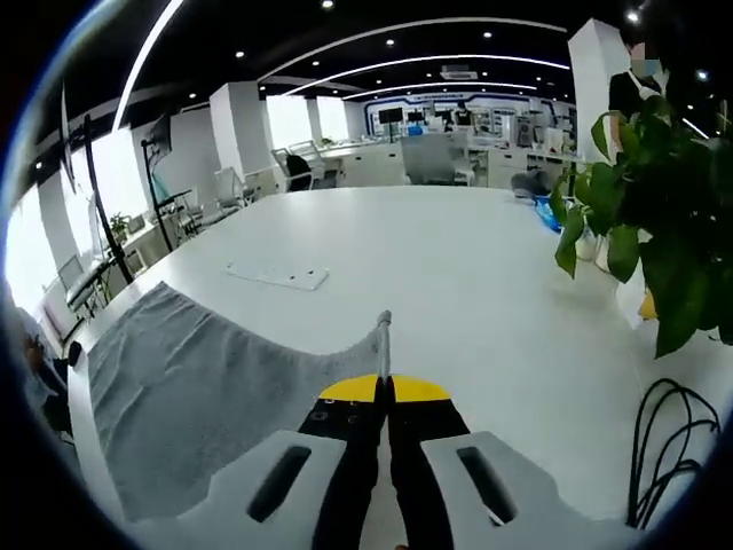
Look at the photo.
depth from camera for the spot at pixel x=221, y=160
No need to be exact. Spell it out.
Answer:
three hundred fifty-four centimetres
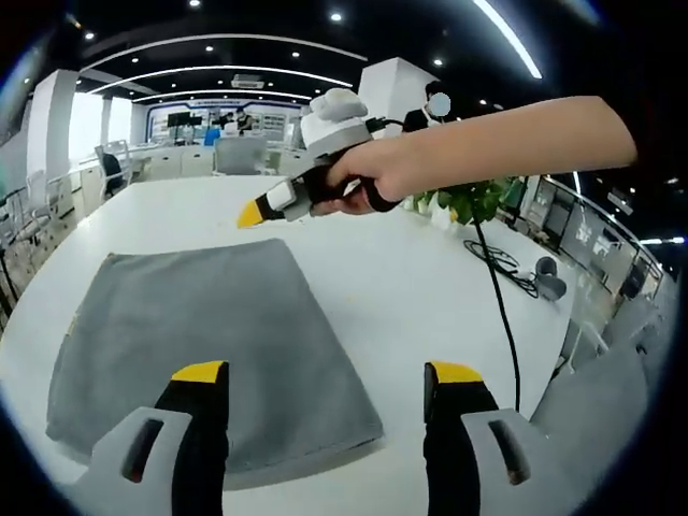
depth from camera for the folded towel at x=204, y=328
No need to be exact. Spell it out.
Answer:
twenty-two centimetres
